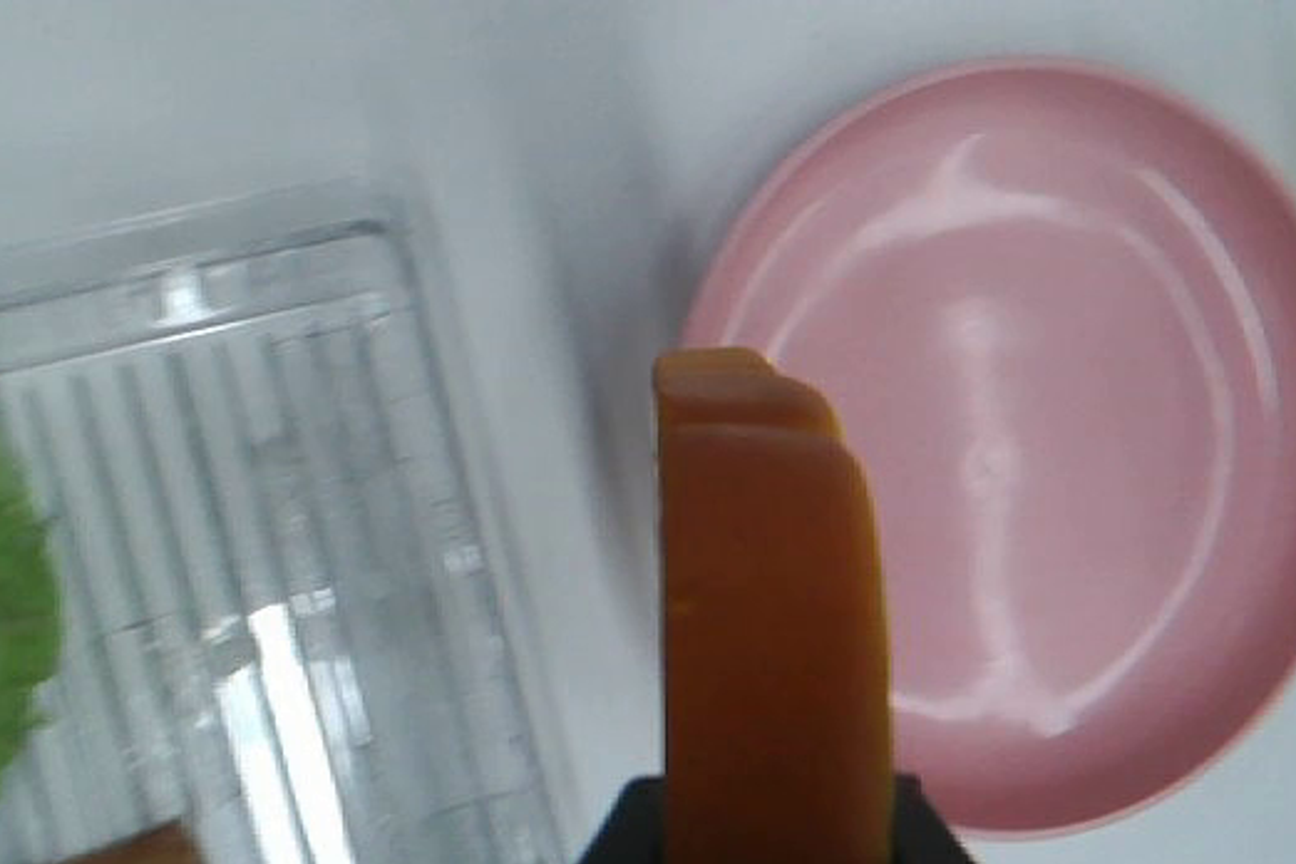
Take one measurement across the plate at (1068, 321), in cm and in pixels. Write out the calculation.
Physical span ≈ 20.5 cm
Edges: (899, 88), (1230, 742)
Span in the image = √((1230 - 899)² + (742 - 88)²) = 733 px
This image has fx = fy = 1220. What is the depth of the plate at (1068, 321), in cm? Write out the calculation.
Depth = focal length · physical span / span in the image = 1220 · 20.5 / 733 = 34.1 cm
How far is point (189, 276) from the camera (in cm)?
30.8
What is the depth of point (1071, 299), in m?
0.362
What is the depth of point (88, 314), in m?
0.302
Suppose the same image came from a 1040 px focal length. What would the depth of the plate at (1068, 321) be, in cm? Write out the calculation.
Depth = focal length · physical span / span in the image = 1040 · 20.5 / 733 = 29.1 cm
